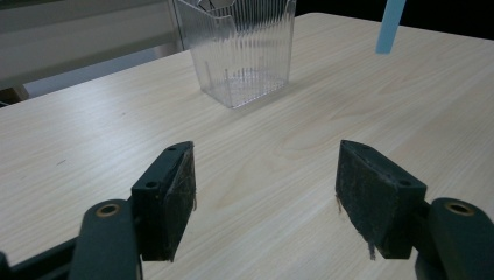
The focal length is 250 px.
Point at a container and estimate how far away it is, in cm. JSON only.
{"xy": [239, 49], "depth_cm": 26.3}
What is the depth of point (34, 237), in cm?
18.3
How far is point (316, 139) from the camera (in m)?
0.249
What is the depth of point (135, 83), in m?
0.383
